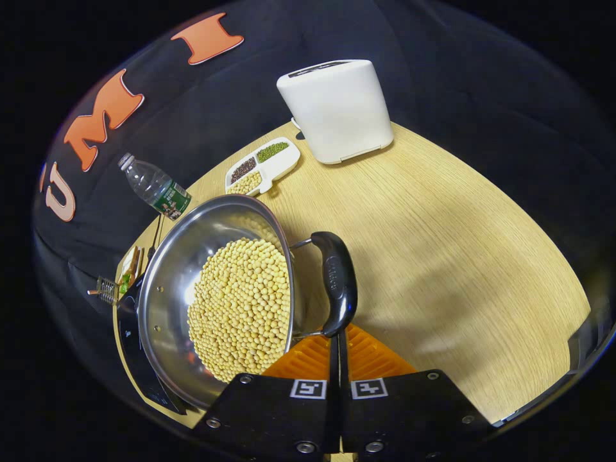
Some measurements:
Is it the spot at 344,212 or the spot at 480,280 that's closer to the camera?
spot at 480,280
For the log: distance between the spot at 344,212 and the spot at 297,303 in mm? Leave out the unit.
132
Depth of the spot at 190,316 from the viewer in mm? Leave out the unit.
243
Which is nearer in depth, the spot at 510,244 or the spot at 195,280?
spot at 510,244
What distance is the spot at 297,303 from the camera at in mm? Leave out the unit.
129
Give me the range from the camera to the spot at 447,372. (in mm) Leave out the unit.
91
